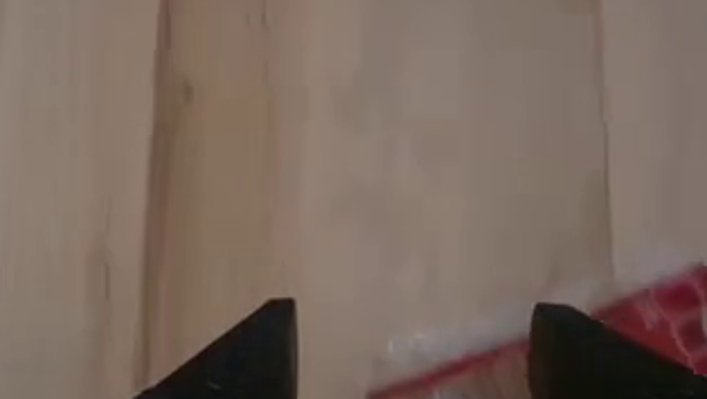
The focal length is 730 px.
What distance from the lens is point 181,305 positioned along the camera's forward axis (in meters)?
0.208

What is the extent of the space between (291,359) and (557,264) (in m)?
0.140

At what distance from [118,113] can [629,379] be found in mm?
179

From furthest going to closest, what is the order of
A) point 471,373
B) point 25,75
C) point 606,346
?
point 25,75
point 471,373
point 606,346

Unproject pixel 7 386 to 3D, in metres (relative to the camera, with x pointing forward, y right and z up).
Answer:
(0.199, -0.095, -0.051)

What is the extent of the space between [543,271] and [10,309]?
0.506 ft

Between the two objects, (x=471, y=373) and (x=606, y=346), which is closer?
(x=606, y=346)

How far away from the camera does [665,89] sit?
0.233 m

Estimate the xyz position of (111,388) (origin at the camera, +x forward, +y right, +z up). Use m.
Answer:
(0.201, -0.067, -0.052)

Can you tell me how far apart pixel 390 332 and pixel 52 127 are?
116 mm

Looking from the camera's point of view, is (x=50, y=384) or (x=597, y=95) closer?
(x=50, y=384)

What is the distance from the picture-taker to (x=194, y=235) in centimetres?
21.3

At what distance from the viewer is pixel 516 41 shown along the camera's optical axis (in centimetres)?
23.3

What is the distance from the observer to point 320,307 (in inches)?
8.29

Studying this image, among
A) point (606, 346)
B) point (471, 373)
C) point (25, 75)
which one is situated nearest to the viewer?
point (606, 346)

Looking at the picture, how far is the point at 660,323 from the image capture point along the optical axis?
0.203 m

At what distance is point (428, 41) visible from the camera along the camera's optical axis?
231mm

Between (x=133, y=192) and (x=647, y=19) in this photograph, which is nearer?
(x=133, y=192)

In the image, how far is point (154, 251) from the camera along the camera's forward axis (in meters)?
0.211

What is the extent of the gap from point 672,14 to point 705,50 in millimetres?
16

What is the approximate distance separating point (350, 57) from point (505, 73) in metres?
0.049

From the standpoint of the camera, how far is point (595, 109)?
0.230m

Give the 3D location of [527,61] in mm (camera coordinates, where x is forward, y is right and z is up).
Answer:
(232, 55, 44)
